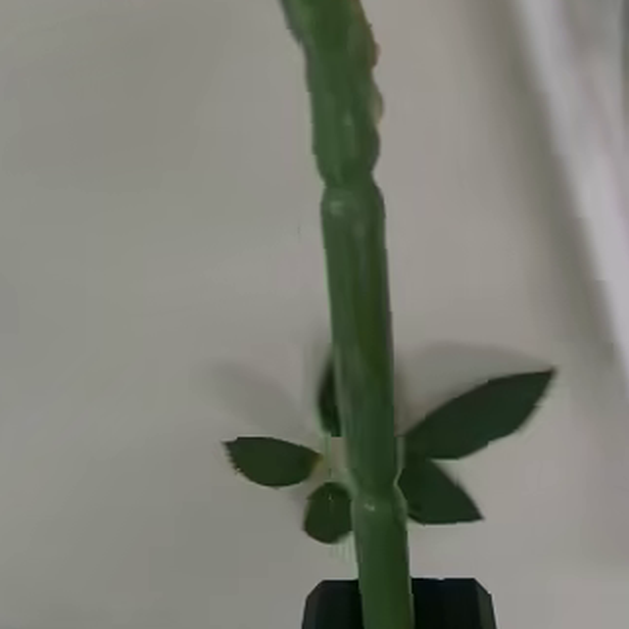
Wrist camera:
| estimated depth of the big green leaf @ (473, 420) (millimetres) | 343 |
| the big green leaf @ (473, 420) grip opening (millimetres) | 26 |
